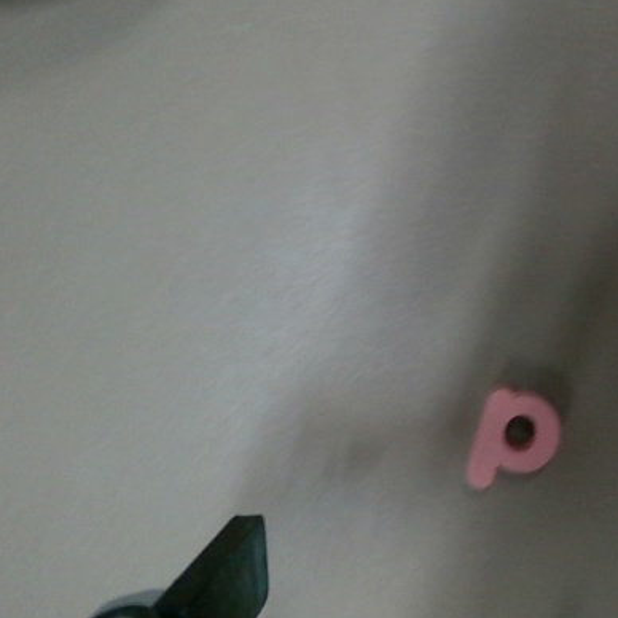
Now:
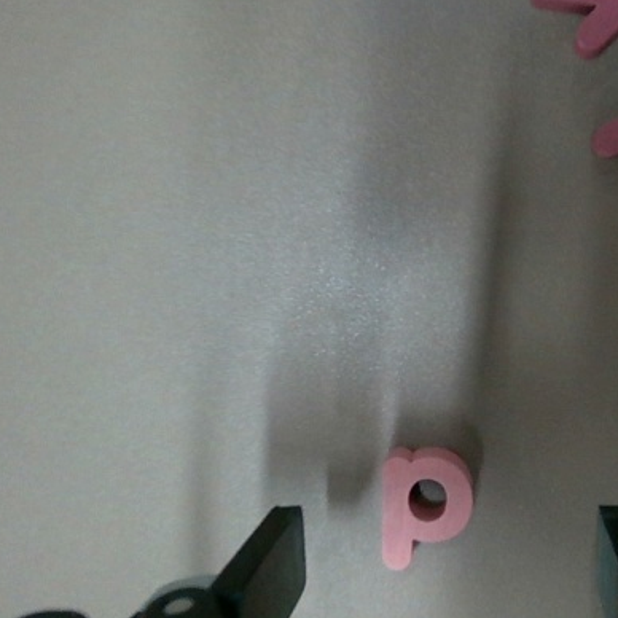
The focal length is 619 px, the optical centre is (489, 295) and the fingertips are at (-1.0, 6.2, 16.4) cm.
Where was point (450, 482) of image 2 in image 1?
[542, 423]
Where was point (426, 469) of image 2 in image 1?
[526, 406]
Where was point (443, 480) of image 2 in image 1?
[537, 420]
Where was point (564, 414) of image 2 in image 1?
out of view
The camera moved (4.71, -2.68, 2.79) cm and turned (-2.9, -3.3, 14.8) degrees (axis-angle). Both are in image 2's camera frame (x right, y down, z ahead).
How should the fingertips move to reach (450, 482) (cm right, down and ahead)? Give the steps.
Match in image 1: (542, 423)
Lens distortion: small
With the camera's turn undone = (542, 423) rotated by (2.9, 3.3, -14.8) degrees = (604, 370)
Disparity in x = 604 - 450 = 154 px
Pixels from centre = 604 - 489 = 115 px
Depth = (focal length * move right - pixels from centre * move ahead) / disparity = (619 * 4.71 - 115 * 2.79) / 154 = (2915.49 - 320.85) / 154 = 2594.64 / 154 = 16.8 cm
Right of the camera = (x - centre x) * depth / focal length = (450 - 489) * 16.8 / 619 = -1.1 cm
Down from the camera = (y - centre y) * depth / focal length = (482 - 295) * 16.8 / 619 = 5.1 cm
Offset = (right, down, depth) - fingertips = (-1.1, 5.1, 16.8) - (-1.0, 6.2, 16.4) = (-0.1, -1.1, 0.4) cm
Would closing now pinch that exact spot? maybe
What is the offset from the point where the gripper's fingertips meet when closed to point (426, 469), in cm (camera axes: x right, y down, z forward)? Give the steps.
Match in image 1: (526, 406)
Lens distortion: small
With the camera's turn undone = (526, 406) rotated by (2.9, 3.3, -14.8) degrees = (584, 357)
Disparity in x = 584 - 426 = 158 px
Pixels from centre = 584 - 489 = 95 px
Depth = (focal length * move right - pixels from centre * move ahead) / disparity = (619 * 4.71 - 95 * 2.79) / 158 = (2915.49 - 265.05) / 158 = 2650.44 / 158 = 16.8 cm
Right of the camera = (x - centre x) * depth / focal length = (426 - 489) * 16.8 / 619 = -1.7 cm
Down from the camera = (y - centre y) * depth / focal length = (469 - 295) * 16.8 / 619 = 4.7 cm
Offset = (right, down, depth) - fingertips = (-1.7, 4.7, 16.8) - (-1.0, 6.2, 16.4) = (-0.7, -1.5, 0.4) cm
Would closing now pinch that exact spot? maybe
